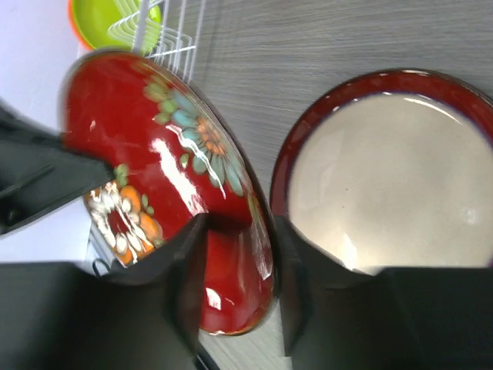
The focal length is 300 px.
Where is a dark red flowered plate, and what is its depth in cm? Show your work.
Location: (131, 115)
Edges: (96, 52), (242, 332)
Apparent size = sqrt((242 - 96)^2 + (332 - 52)^2) = 316 px
True size ≈ 15.9 cm
Distance from the camera = focal length * true size / apparent size = 300 * 15.9 / 316 = 15.1 cm
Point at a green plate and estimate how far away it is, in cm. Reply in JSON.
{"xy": [91, 15], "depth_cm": 53.2}
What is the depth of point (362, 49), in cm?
26.6
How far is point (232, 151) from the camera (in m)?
0.134
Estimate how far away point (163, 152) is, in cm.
15.1
